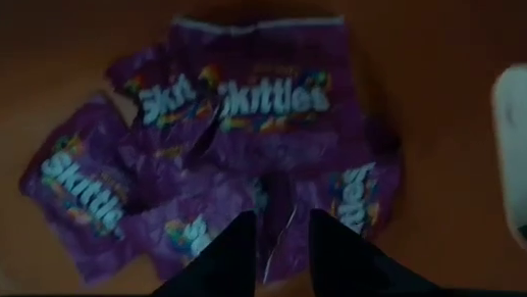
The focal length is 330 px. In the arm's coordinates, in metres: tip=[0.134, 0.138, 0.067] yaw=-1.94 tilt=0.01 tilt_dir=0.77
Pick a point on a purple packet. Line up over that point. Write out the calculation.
Purple packet: pixel (176, 229)
Going straight down, the gripper lands at: (267, 166)
Offset right in the picture ≈ -0.044 m
Offset up in the picture ≈ -0.032 m
Picture right, in the arm's axes = (cos(yaw), sin(yaw)) = (cos(-1.94), sin(-1.94)) = (-0.361, -0.933)
Picture up, in the arm's axes = (-sin(yaw), cos(yaw)) = (0.933, -0.361)
Move = offset right × picture right + offset up × picture up = -0.044 × (-0.361, -0.933) + (-0.032) × (0.933, -0.361) = (-0.014, 0.053) m
Target = tip + move = (0.134, 0.138) + (-0.014, 0.053) = (0.120, 0.191) m
Length of the move = √((-0.014)² + 0.053²) = 0.055 m
Already lined up (within 0.02 m)? 0.055 ≥ 0.02, so no
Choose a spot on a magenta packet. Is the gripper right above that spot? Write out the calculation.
Magenta packet: pixel (354, 192)
Going straight down, the gripper lands at: (267, 166)
Offset right in the picture ≈ 0.041 m
Offset up in the picture ≈ -0.012 m
Picture right, in the arm's axes = (cos(yaw), sin(yaw)) = (cos(-1.94), sin(-1.94)) = (-0.361, -0.933)
Picture up, in the arm's axes = (-sin(yaw), cos(yaw)) = (0.933, -0.361)
Move = offset right × picture right + offset up × picture up = 0.041 × (-0.361, -0.933) + (-0.012) × (0.933, -0.361) = (-0.026, -0.034) m
Target = tip + move = (0.134, 0.138) + (-0.026, -0.034) = (0.108, 0.104) m
Length of the move = √((-0.026)² + (-0.034)²) = 0.043 m
Lined up (within 0.02 m)? 0.043 ≥ 0.02, so no
